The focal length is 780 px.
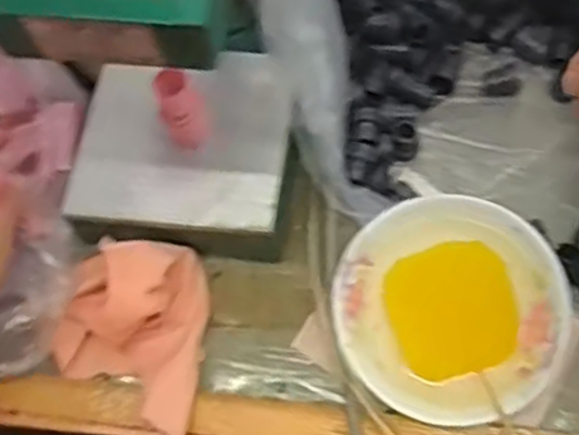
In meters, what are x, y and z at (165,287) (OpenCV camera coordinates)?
(-0.072, 0.040, 0.476)

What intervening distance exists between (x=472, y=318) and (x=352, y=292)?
2.88 inches

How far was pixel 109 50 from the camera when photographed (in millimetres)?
329

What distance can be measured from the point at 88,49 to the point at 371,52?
233 millimetres

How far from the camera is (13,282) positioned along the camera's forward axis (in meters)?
0.487

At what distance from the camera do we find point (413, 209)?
0.475 m

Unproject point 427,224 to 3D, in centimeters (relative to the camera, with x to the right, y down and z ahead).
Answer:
(8.5, 0.4, 47.4)

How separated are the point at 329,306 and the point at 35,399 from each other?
17.1 cm

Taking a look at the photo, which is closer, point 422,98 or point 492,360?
point 492,360

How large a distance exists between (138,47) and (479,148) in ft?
0.900

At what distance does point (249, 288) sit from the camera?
0.497 meters

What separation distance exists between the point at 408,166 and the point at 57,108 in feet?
0.748

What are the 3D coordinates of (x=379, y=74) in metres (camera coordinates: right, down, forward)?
(0.061, -0.096, 0.516)

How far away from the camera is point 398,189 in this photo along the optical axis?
1.609 feet

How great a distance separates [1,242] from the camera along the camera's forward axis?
0.456 meters

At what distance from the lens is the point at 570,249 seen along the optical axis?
467mm

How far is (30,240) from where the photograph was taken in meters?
0.487

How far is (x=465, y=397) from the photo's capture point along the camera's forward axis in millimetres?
439

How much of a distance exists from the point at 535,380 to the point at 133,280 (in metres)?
0.232

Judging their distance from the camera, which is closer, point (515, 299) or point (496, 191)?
point (515, 299)
